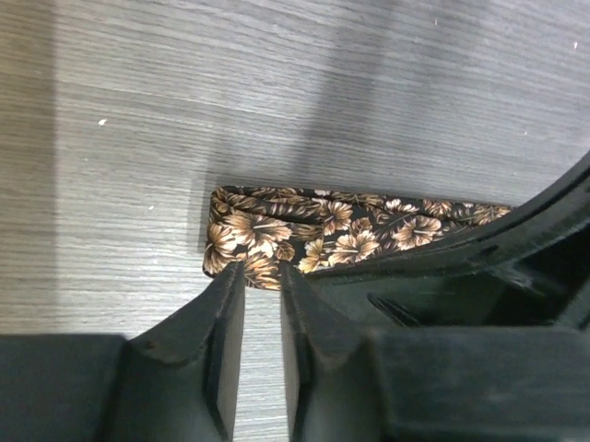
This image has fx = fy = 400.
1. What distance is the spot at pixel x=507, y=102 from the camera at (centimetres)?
Approximately 23.8cm.
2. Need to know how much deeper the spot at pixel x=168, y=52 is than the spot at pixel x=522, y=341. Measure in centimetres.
Depth difference is 13.2cm.
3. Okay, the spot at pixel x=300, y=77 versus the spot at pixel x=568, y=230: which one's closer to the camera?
That's the spot at pixel x=568, y=230.
